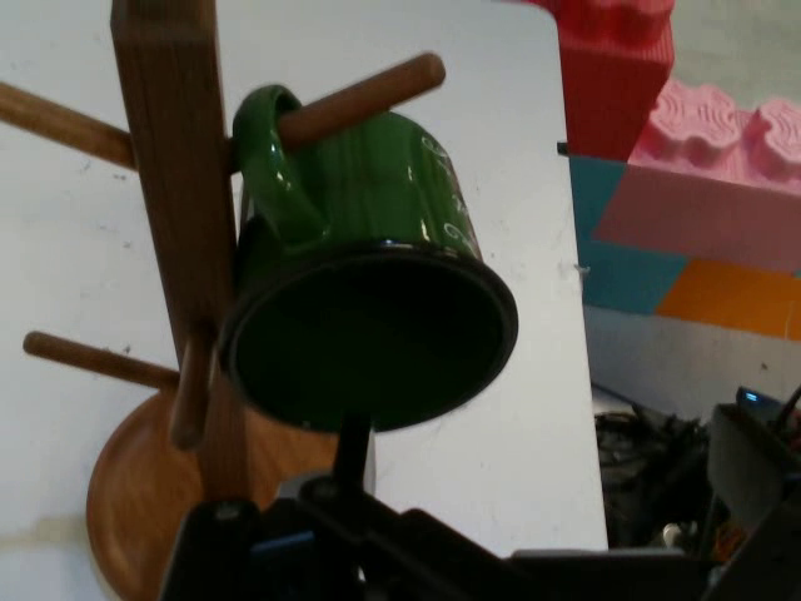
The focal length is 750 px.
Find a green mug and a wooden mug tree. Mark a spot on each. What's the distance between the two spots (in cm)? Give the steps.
Green mug: at (371, 312), depth ~ 26.9 cm
Wooden mug tree: at (190, 445), depth ~ 19.6 cm
Offset in the image plane ~ 5.5 cm
Depth offset = 26.9 - 19.6 = 7.3 cm
Total distance = sqrt(offset in the image plane**2 + depth offset**2) = sqrt(5.5**2 + 7.3**2) = 9.1 cm
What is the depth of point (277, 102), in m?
0.200
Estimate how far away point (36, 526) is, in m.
0.405
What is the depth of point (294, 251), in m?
0.200
